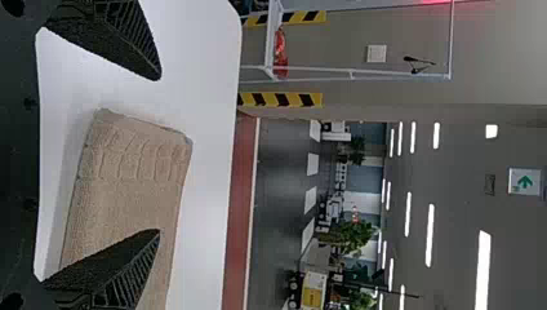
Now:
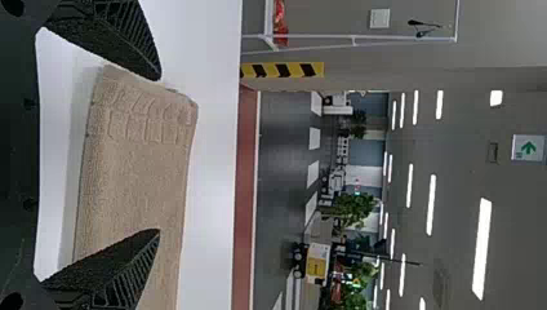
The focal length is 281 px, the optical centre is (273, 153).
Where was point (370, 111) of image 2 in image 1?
[369, 138]
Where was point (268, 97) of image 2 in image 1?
[268, 124]
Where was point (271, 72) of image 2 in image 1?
[270, 101]
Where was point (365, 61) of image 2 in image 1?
[362, 93]
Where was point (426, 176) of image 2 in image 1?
[424, 205]
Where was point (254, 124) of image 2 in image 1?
[252, 150]
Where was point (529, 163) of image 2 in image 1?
[526, 197]
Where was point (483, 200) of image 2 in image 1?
[482, 233]
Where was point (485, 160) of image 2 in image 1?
[483, 192]
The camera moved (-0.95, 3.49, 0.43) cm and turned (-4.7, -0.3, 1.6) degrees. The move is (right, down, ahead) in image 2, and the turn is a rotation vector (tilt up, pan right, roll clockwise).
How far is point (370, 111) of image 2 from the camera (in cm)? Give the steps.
Match in image 1: (369, 138)
Lens distortion: small
Corrected for the turn = (369, 138) rotated by (4.7, 0.3, -1.6) degrees = (371, 112)
Parallax in x = 371 - 370 = 1 px, too small to triangulate
Depth by eye ≈ 1136.3 cm
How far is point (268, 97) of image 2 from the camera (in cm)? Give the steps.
Match in image 1: (268, 124)
Lens distortion: small
Corrected for the turn = (268, 124) rotated by (4.7, 0.3, -1.6) degrees = (268, 101)
Parallax in y = 101 - 97 = 4 px, too small to triangulate
Depth by eye ≈ 352.2 cm
